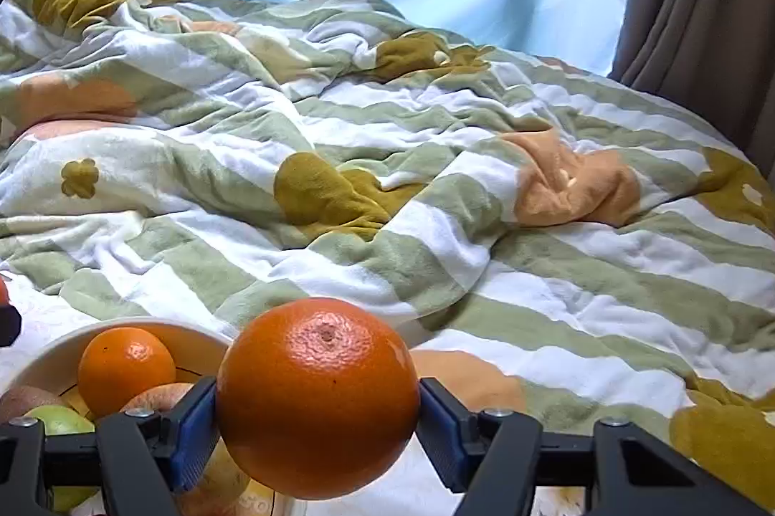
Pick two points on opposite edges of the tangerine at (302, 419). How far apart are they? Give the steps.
Real size ≈ 4.8 cm
Edge pixels: (260, 482), (372, 315)
Apparent size = √((372 - 260)² + (482 - 315)²) = 201 px
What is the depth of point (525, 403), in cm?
44.7
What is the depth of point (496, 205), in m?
0.636
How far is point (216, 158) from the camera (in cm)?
71.4
